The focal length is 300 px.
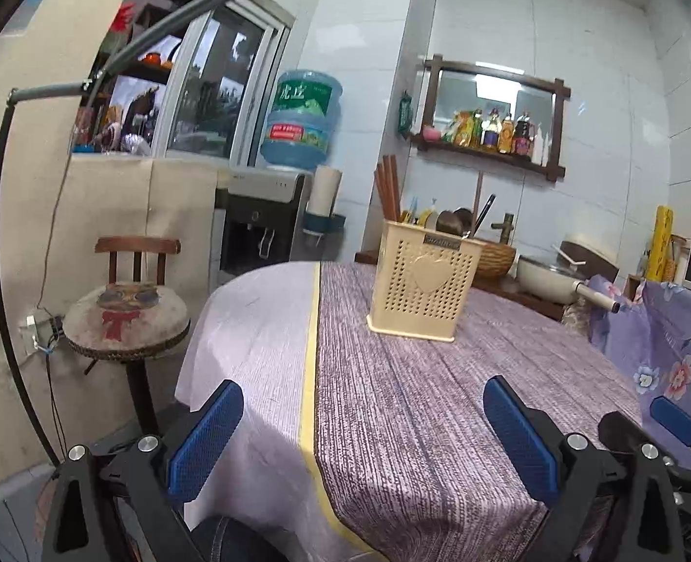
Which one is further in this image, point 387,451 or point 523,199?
point 523,199

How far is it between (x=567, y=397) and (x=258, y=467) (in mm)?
372

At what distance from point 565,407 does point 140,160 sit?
1125 millimetres

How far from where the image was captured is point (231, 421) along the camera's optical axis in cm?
9.6

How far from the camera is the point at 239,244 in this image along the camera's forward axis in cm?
109.2

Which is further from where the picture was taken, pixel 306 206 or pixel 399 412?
pixel 306 206

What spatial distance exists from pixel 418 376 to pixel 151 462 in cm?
29.6

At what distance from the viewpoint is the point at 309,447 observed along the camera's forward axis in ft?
0.622

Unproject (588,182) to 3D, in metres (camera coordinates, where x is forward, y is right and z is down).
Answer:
(1.036, 1.165, -0.502)

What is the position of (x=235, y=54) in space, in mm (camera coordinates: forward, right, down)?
(909, -467, -935)

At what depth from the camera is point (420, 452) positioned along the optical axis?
0.197 metres

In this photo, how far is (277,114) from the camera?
951mm

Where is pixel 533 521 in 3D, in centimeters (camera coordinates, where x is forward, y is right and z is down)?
(13.7, 14.1, 18.2)

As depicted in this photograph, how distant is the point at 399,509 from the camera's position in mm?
160

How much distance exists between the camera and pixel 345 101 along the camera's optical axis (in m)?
1.090

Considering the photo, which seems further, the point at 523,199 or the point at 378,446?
the point at 523,199

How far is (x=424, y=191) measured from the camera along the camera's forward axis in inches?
55.27

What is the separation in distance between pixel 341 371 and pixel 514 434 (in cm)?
23.7

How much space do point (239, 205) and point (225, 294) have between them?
2.249 feet

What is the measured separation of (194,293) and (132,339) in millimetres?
628

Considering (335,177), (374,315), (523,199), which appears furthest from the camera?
(523,199)

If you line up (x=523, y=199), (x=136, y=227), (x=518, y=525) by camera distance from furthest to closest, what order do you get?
(x=523, y=199) > (x=136, y=227) > (x=518, y=525)

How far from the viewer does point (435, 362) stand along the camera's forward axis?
350 millimetres
